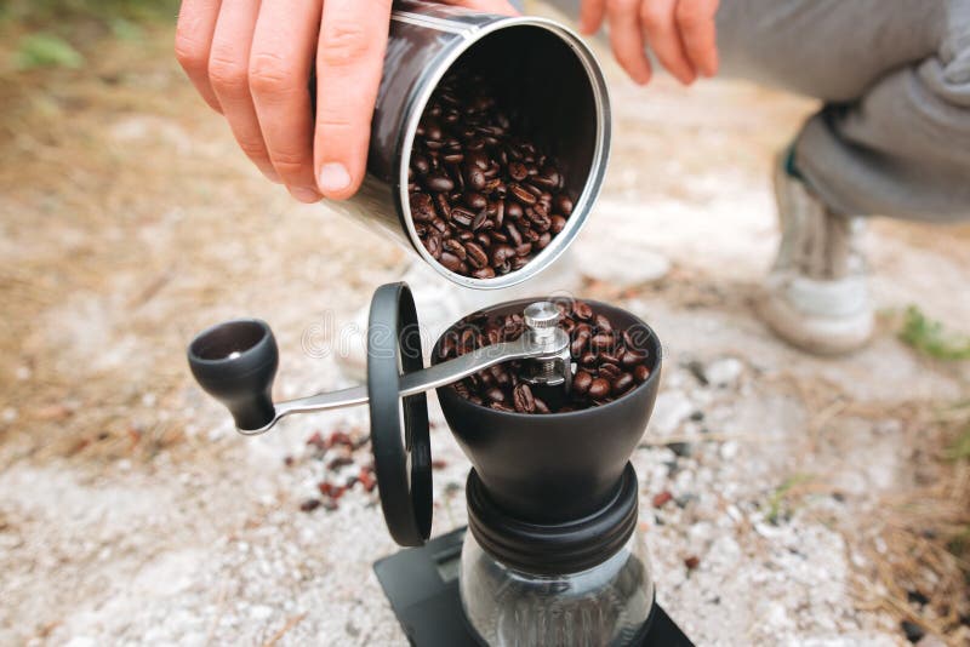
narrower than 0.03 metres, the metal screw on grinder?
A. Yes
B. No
A.
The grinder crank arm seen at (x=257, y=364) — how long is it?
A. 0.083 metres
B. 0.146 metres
B.
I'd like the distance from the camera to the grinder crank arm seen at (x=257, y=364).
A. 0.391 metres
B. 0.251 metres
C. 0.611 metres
A.
